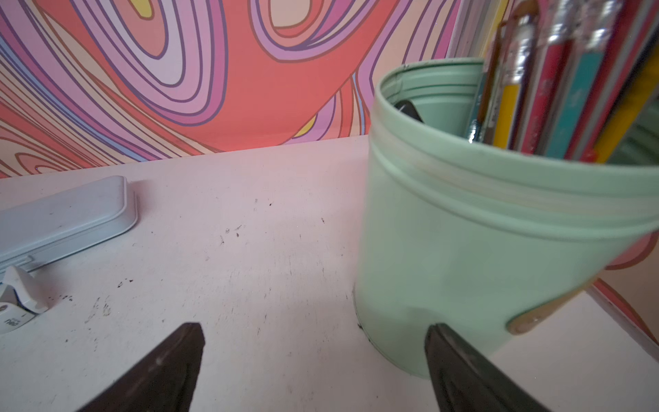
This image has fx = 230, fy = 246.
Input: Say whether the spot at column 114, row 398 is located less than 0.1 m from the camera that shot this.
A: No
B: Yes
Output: B
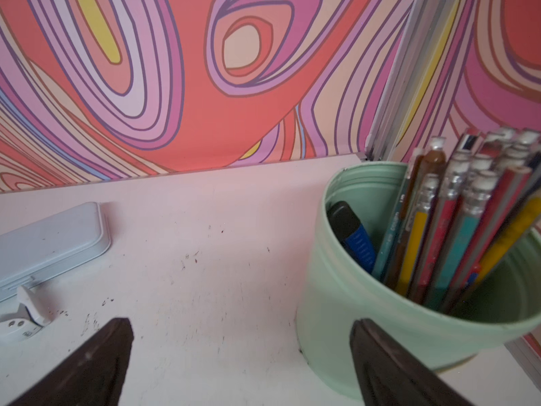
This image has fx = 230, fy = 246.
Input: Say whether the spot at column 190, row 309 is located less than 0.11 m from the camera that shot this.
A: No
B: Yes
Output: A
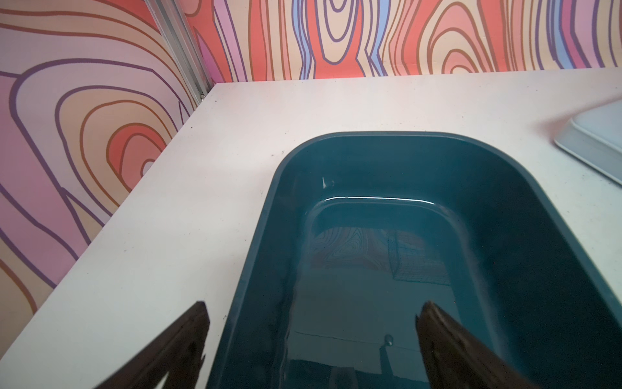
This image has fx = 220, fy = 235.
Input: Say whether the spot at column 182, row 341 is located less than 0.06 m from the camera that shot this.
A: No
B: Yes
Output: A
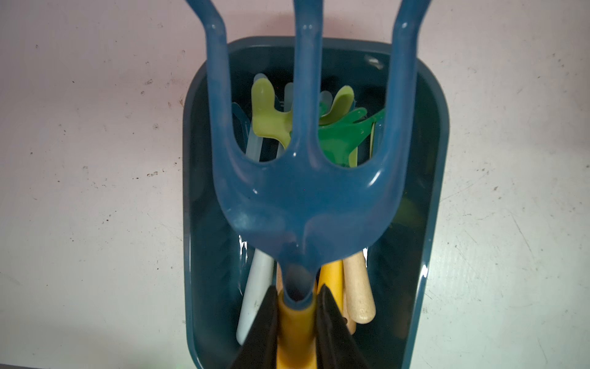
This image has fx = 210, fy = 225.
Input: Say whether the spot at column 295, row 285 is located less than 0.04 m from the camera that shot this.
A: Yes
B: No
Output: B
